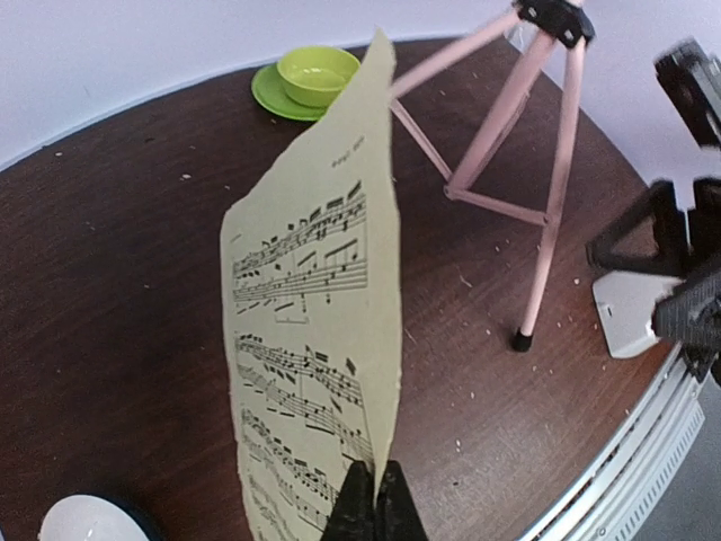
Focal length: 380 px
If you measured straight from the surface at (x=514, y=432) to the surface at (x=460, y=129) with a ruler, what would you get?
[A] 92 centimeters
[B] 42 centimeters
Answer:
B
Is the surface at (x=61, y=399) less than 12 centimeters out from the lens?
[A] Yes
[B] No
Answer:
B
Estimate the real-world distance between the surface at (x=334, y=141) and the surface at (x=193, y=102).
[A] 69 centimeters
[B] 48 centimeters
Answer:
B
Which object lies further away from the lens, the surface at (x=334, y=141) or the surface at (x=514, y=432)?
[A] the surface at (x=334, y=141)
[B] the surface at (x=514, y=432)
Answer:
B
How far away from the viewer does the surface at (x=355, y=14) sit?
[A] 110 centimeters
[B] 53 centimeters
[C] 37 centimeters
[D] 77 centimeters
Answer:
B
From the camera's point of view, is the surface at (x=460, y=129) more than 30 centimeters away?
[A] Yes
[B] No
Answer:
A
Camera distance of the surface at (x=193, y=102)?
[A] 19 centimeters
[B] 29 centimeters
[C] 12 centimeters
[D] 45 centimeters
Answer:
D
